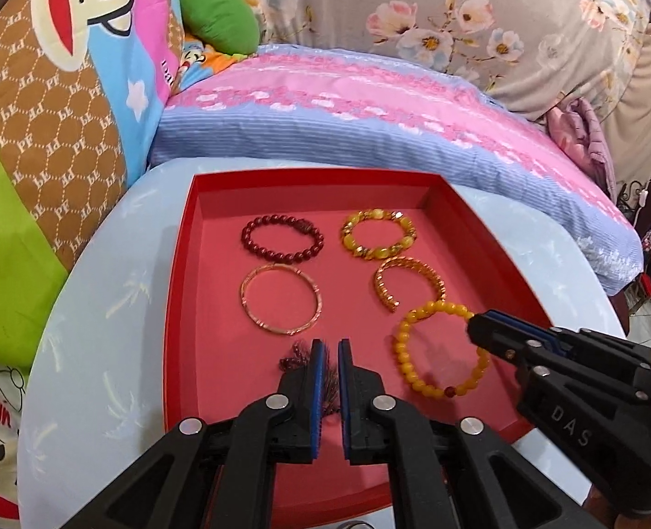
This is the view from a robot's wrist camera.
1. Compute the depth of pixel (374, 436) in camera coordinates. Answer in centimetres. Number only.
6.4
2. Which of pixel (152, 227) or pixel (433, 106) is the shorter distance from the camera?
pixel (152, 227)
3. What's farther from the viewpoint: pixel (250, 210) or pixel (275, 339)?
pixel (250, 210)
4. Now find how far pixel (433, 106) is from pixel (325, 122). Answer in centimetres. Number only.
35.3
5. how far away is pixel (325, 122) from the camera in this shot
Answer in centimetres. Number only.
35.3
6. Distance, pixel (275, 339) to pixel (250, 210)? Answer in centimetres. Number only.
12.5
7. Depth estimate for pixel (458, 184), please. Answer in centimetres. Number only.
39.4
8. How far is pixel (374, 436) to pixel (458, 184)? Answer in centimetres. Number only.
41.9
